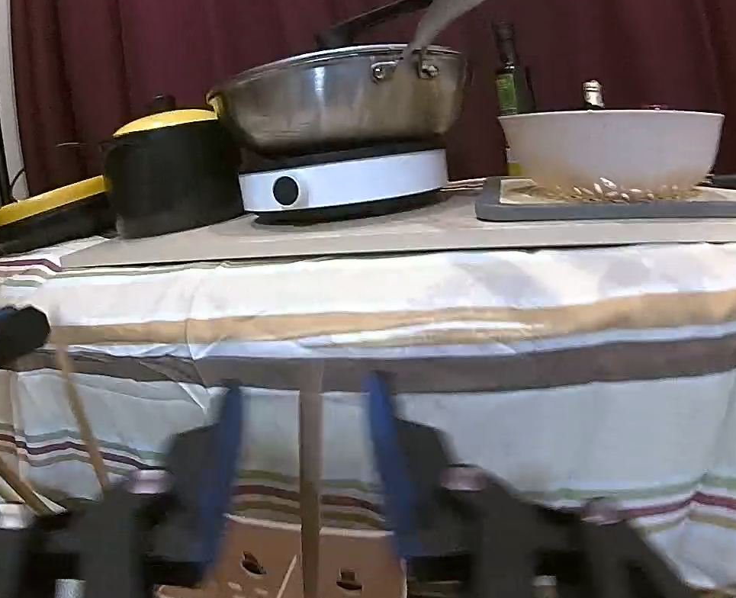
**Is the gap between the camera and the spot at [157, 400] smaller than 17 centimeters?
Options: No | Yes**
No

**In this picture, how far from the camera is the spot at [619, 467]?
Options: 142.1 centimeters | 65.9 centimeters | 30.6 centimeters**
30.6 centimeters

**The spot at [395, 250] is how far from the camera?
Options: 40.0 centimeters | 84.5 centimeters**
40.0 centimeters

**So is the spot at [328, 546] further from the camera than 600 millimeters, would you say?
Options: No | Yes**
No

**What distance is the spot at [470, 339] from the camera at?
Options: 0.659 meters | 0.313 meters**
0.313 meters

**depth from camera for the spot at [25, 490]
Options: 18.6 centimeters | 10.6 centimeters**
18.6 centimeters

